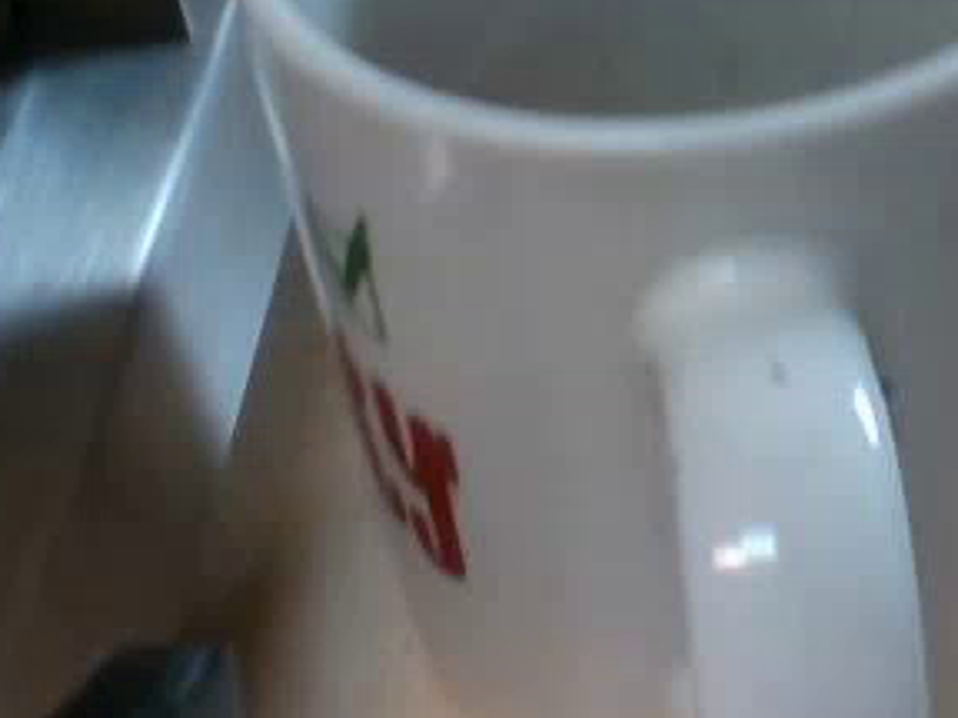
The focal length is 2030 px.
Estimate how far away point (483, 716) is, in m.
0.222
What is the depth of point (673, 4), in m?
0.225
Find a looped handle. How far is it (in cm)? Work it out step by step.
Location: (809, 623)
Edge pixels: (691, 665), (923, 641)
Span in the image = sqrt((923 - 691)**2 + (665 - 641)**2) = 233 px
Actual span ~ 1.6 cm
Depth = focal length * actual span / span in the image = 2030 * 1.6 / 233 = 13.9 cm
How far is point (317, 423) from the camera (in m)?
0.263
